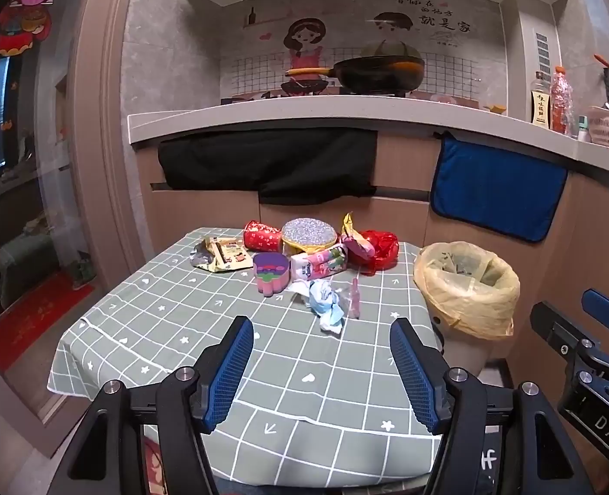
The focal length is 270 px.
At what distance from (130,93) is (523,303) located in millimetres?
1440

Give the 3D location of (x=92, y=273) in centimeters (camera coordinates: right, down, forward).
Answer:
(-79.5, 9.3, 75.7)

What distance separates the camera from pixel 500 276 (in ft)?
1.51

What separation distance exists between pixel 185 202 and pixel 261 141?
34.2 cm

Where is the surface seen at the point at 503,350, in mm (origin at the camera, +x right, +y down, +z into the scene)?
(673, 352, 672)

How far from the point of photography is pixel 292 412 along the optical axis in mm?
242

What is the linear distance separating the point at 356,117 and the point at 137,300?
1.877 ft

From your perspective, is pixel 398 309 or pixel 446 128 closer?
pixel 398 309

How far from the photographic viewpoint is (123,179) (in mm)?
735

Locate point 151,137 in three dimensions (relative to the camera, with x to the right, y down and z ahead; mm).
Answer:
(-497, -350, 702)

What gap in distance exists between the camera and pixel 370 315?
1.286 ft

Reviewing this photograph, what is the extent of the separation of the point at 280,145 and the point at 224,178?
190mm

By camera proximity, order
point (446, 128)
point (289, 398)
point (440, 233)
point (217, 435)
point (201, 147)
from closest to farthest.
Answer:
point (217, 435), point (289, 398), point (446, 128), point (440, 233), point (201, 147)

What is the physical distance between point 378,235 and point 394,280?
4.00 inches

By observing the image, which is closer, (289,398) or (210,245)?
(289,398)

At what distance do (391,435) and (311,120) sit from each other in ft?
1.99

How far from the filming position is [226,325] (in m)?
0.37

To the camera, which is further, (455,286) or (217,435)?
(455,286)

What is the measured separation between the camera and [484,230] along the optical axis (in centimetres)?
54.8

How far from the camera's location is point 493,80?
0.76m

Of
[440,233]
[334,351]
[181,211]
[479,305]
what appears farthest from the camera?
[181,211]

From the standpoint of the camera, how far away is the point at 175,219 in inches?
32.49

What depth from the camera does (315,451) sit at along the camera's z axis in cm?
20.0
